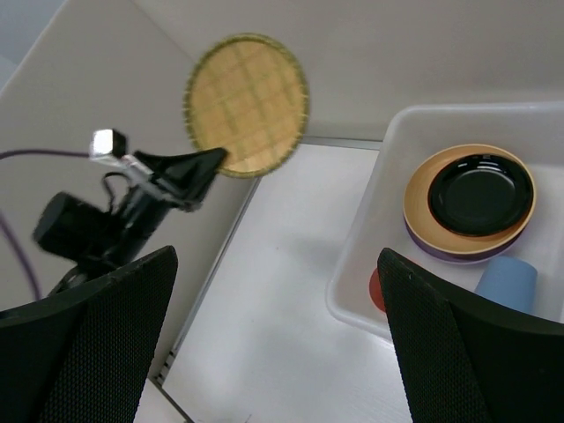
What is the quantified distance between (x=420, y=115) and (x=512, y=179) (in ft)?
0.592

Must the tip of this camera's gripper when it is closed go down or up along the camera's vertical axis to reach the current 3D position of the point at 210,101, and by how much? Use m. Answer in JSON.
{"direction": "up", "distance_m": 0.158}

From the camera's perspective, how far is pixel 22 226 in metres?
0.622

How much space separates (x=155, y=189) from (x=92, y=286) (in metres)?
0.352

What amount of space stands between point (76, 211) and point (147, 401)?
0.644 m

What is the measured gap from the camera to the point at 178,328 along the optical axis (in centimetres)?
90.4

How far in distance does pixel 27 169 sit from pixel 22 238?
4.97 inches

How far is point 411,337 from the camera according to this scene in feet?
0.353

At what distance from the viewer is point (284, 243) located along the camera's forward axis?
0.806 m

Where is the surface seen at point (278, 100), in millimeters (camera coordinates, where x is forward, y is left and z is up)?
(422, 14, 132)

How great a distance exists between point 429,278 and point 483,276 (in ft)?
1.563

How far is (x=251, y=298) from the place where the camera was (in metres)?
0.791

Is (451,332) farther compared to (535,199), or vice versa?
(535,199)

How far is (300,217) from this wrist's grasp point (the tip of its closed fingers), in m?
0.664

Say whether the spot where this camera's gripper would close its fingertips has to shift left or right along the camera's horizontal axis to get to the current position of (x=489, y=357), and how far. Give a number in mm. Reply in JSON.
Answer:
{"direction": "right", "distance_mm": 44}

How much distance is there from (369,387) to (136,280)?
569 mm

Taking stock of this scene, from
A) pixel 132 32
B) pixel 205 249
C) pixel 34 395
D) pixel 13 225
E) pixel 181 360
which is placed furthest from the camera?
pixel 205 249

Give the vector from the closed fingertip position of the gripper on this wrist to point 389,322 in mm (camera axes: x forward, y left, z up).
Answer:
(-19, -44, -24)

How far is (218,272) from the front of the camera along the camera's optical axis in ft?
2.905

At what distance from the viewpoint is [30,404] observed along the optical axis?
0.226ft

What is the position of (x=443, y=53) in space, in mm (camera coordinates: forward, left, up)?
(491, -220, 223)

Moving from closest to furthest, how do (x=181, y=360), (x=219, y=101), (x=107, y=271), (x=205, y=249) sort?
(x=107, y=271) < (x=219, y=101) < (x=181, y=360) < (x=205, y=249)

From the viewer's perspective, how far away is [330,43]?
0.572 meters

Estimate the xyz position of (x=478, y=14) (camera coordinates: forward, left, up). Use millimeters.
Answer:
(415, -228, 236)

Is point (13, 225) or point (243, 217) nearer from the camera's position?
point (13, 225)

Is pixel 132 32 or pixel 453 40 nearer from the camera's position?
pixel 453 40

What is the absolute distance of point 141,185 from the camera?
427mm
